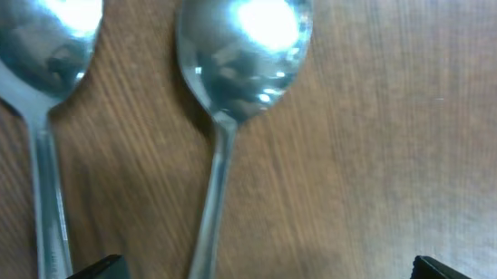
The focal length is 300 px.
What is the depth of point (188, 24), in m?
0.095
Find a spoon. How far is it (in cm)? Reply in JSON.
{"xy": [38, 33], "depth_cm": 9.0}
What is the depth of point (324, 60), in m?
0.107
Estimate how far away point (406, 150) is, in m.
0.121
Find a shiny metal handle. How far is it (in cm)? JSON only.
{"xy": [54, 262], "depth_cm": 13.2}
